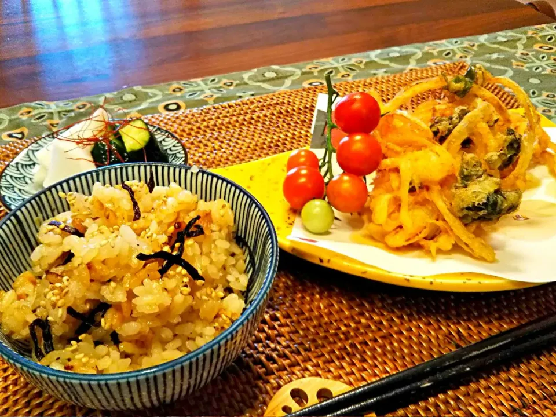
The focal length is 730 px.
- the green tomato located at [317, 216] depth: 373 mm.
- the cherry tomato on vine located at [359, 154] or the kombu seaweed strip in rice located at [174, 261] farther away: The cherry tomato on vine.
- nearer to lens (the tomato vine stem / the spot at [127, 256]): The spot at [127, 256].
